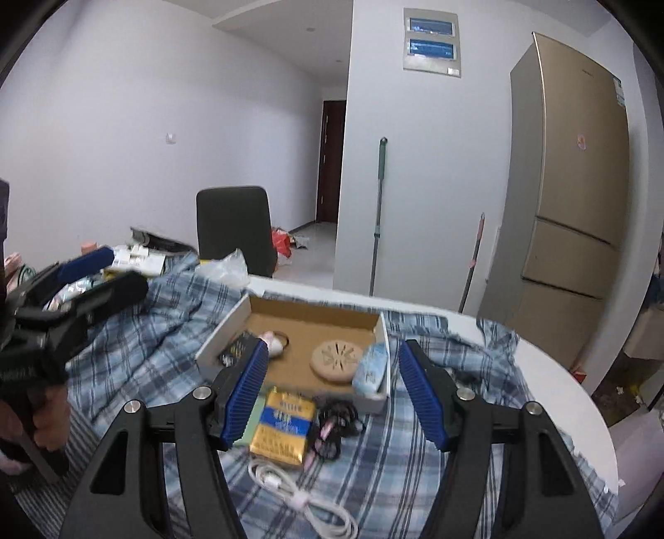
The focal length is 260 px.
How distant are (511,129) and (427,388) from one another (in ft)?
5.022

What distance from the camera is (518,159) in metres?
0.884

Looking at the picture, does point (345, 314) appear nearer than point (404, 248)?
Yes

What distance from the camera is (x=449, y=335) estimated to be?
15.59 inches

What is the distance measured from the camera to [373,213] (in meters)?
1.418

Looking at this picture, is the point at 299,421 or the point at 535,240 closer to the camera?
the point at 299,421

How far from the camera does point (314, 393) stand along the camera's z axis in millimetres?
266

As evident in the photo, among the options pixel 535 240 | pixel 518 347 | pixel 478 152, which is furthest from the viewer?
pixel 478 152

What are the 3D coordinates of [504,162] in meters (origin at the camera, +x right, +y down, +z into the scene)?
(0.936, -0.618, 1.041)

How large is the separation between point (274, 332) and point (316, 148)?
159.69 inches

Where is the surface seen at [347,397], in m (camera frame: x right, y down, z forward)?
(0.018, 0.136, 0.265)

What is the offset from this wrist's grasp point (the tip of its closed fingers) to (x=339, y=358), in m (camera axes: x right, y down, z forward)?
(0.011, 0.080, 0.222)

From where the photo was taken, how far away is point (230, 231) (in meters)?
1.130

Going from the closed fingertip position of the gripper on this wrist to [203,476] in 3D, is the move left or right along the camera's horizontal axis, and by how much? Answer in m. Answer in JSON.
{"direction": "left", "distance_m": 0.033}

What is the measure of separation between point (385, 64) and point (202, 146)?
156.0 cm

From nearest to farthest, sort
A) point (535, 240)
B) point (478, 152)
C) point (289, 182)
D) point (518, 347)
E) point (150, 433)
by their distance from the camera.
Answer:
point (150, 433)
point (518, 347)
point (535, 240)
point (478, 152)
point (289, 182)

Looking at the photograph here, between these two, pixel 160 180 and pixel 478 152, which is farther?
pixel 160 180

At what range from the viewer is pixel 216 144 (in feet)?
6.206

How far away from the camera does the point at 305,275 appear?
8.186ft

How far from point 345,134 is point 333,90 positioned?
10.175 ft

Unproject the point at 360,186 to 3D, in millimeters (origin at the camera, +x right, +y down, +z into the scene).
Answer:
(167, -518, 1389)

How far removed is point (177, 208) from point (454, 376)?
208.5 cm

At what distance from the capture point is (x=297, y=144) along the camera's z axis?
3223 mm

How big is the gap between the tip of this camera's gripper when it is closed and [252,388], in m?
0.049

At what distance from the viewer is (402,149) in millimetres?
1231

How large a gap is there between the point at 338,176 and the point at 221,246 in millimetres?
3254

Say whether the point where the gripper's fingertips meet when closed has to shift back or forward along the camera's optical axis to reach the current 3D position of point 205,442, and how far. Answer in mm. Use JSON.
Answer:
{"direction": "back", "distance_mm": 74}
